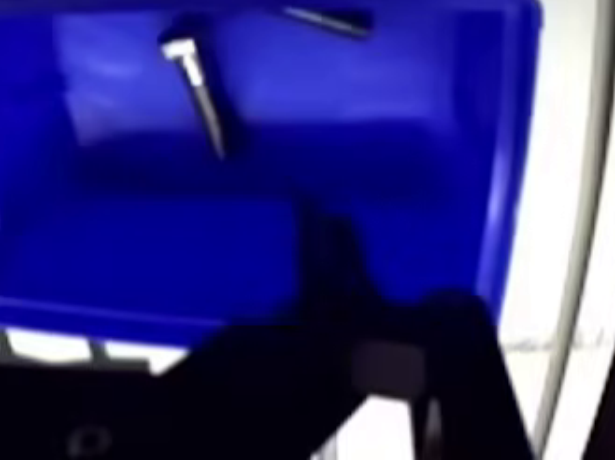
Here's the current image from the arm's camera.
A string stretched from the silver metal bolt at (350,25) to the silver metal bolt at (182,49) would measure 5 cm.
